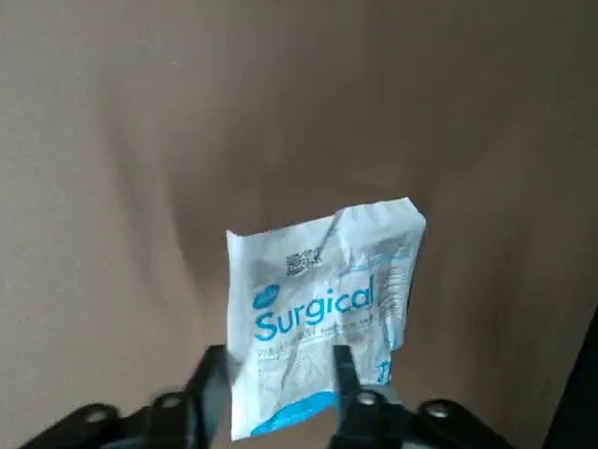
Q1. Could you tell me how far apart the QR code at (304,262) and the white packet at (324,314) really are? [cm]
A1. 2.3 cm

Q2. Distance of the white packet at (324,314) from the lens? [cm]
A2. 13.9 cm

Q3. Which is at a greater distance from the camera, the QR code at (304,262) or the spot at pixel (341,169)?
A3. The spot at pixel (341,169)

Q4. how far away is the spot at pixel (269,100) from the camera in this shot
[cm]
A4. 14.5 cm

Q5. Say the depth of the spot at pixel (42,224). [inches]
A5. 5.1 in

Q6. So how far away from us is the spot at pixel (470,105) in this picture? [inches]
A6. 7.4 in

